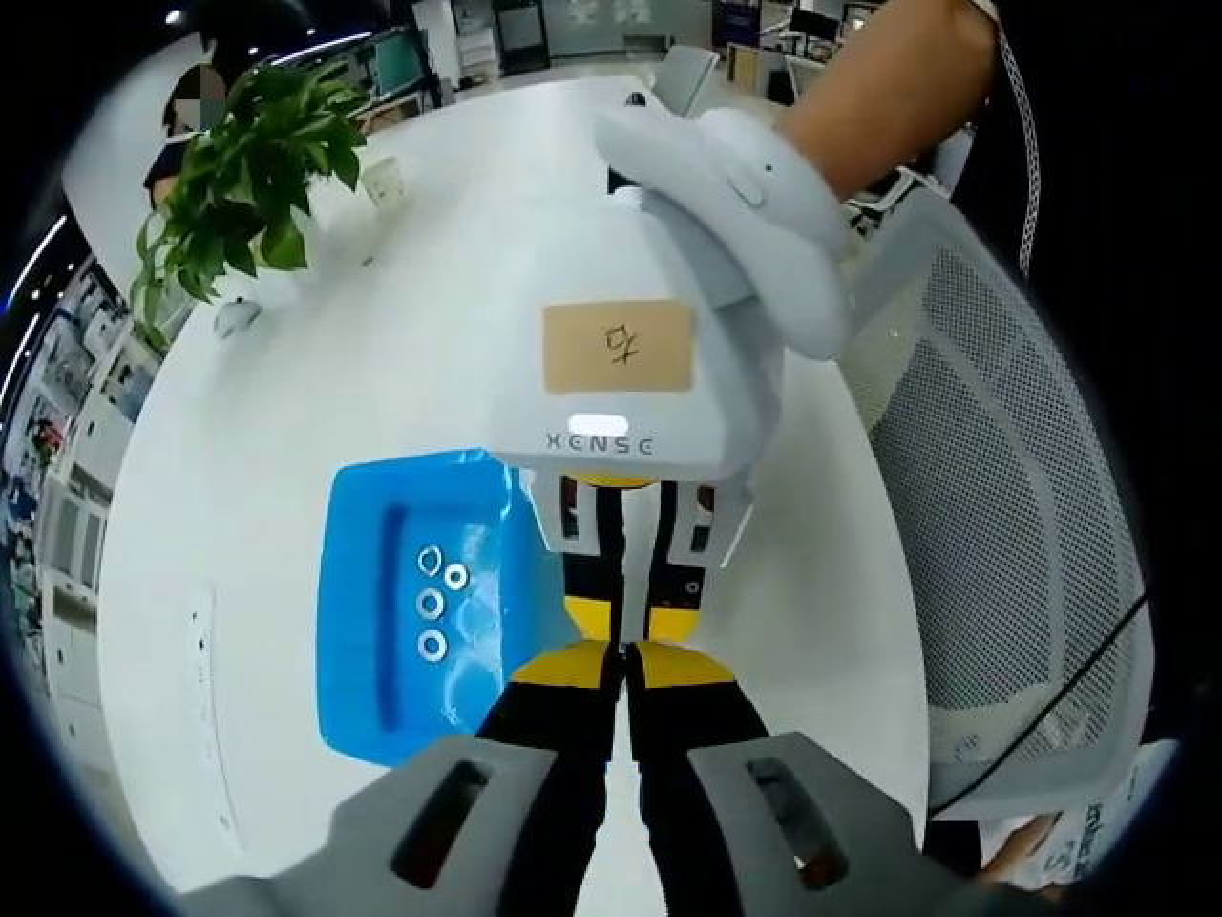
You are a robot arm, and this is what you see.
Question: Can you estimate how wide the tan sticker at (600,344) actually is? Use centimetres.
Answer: 1.5

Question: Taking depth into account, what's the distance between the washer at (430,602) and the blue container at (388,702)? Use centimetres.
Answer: 7.3

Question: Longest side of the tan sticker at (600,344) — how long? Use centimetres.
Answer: 2.5

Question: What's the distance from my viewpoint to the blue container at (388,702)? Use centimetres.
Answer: 18.3

